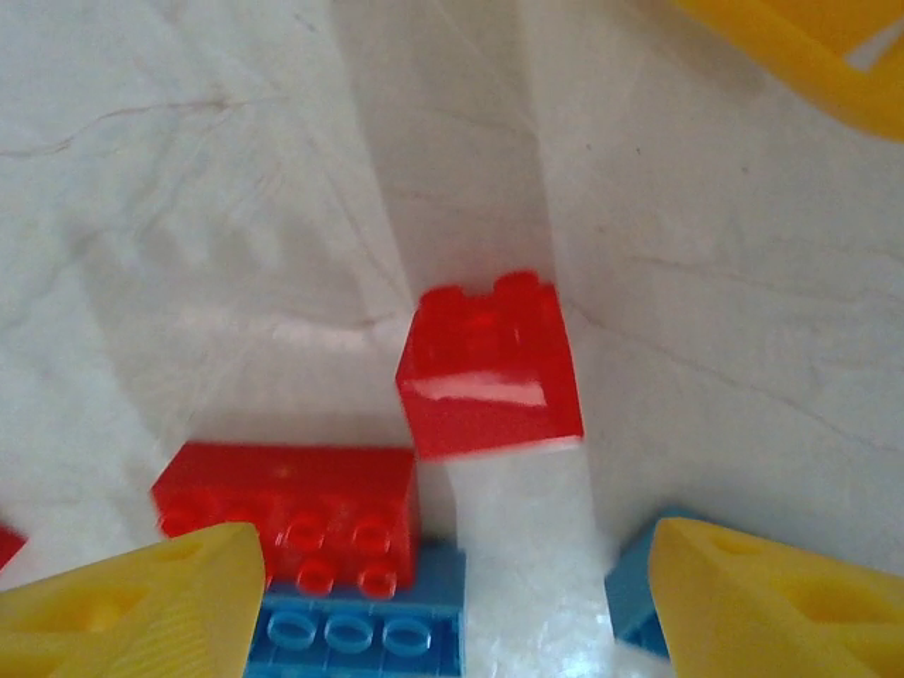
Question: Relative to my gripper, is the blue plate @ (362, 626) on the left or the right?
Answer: left

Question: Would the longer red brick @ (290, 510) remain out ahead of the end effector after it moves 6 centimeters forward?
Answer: no

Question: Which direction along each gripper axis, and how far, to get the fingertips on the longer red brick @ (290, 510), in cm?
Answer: left 3.9 centimeters, then down 2.2 centimeters, then forward 3.3 centimeters

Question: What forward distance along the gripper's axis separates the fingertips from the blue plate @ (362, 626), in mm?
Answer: approximately 29 millimeters

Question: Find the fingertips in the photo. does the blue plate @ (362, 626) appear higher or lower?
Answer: lower

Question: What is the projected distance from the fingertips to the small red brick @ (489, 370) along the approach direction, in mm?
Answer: approximately 16 millimeters

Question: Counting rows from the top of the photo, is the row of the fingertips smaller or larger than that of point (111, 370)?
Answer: larger

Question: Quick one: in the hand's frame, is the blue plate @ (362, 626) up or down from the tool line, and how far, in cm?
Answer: down 5.9 centimeters

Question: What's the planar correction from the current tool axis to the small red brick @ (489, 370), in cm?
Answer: right 0.6 centimeters, then up 2.5 centimeters

